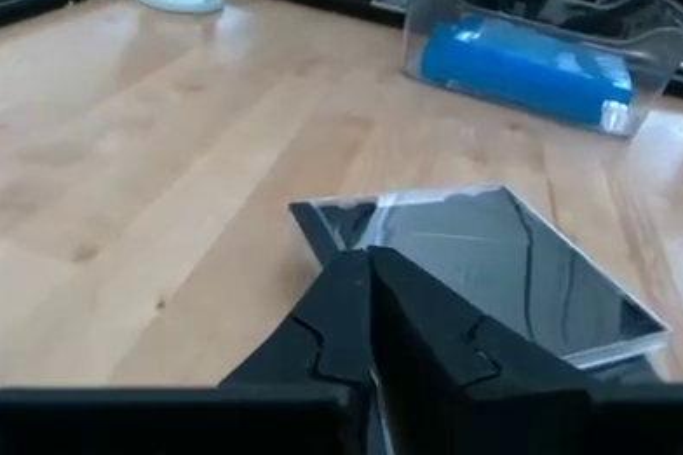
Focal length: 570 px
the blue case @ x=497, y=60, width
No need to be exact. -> 7 centimeters
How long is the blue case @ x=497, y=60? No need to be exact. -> 19 centimeters
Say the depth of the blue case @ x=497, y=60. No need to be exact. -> 52 centimeters
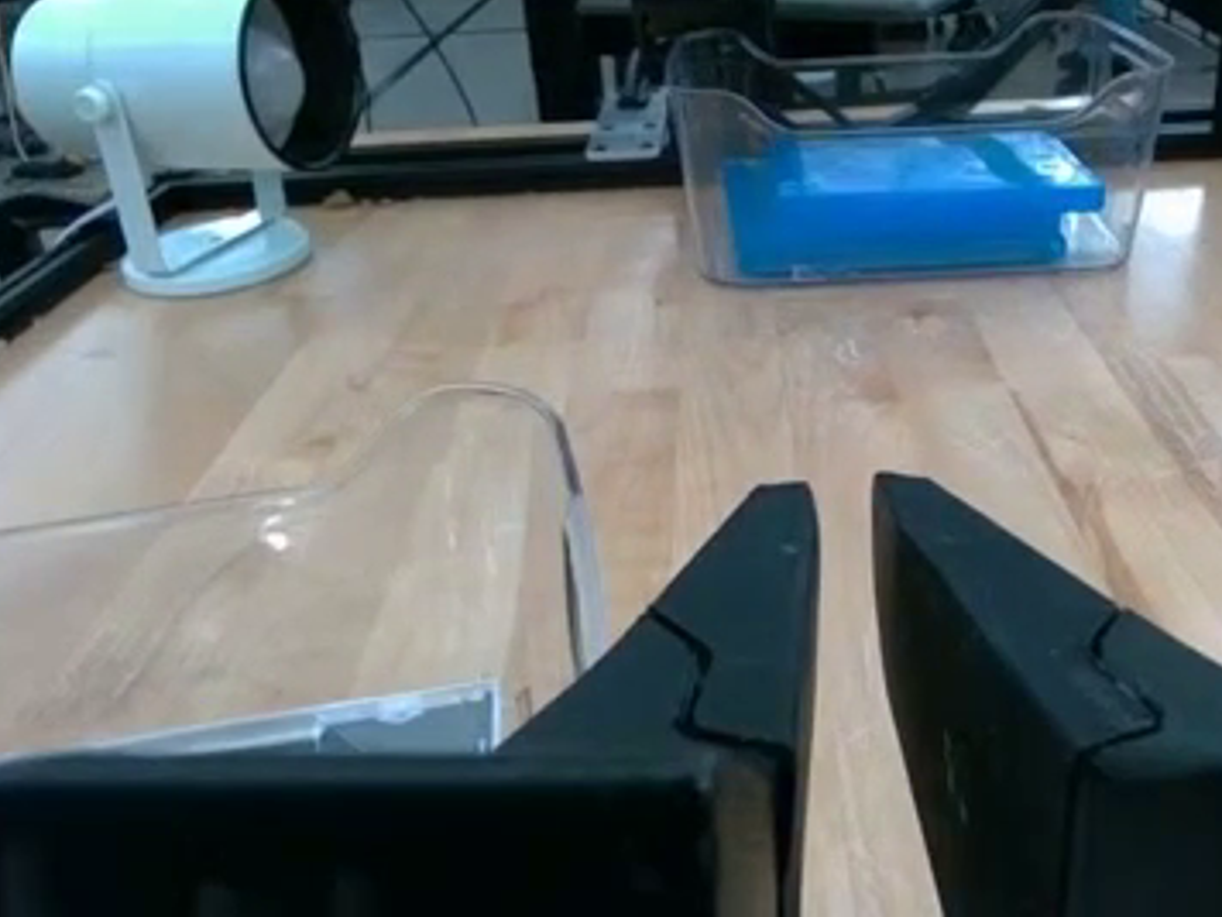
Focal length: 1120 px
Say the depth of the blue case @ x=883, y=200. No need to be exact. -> 59 centimeters
